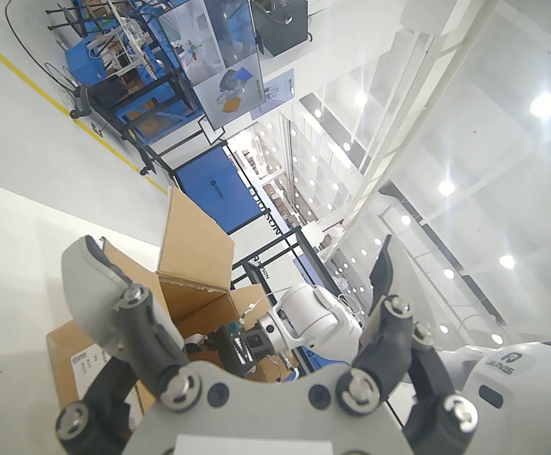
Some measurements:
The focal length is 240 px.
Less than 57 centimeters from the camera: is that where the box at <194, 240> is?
yes
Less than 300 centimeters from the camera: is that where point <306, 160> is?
no
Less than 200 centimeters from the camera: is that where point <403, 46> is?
no
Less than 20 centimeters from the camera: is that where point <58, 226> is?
no
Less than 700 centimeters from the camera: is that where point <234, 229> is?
yes
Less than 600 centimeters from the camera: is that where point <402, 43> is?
yes
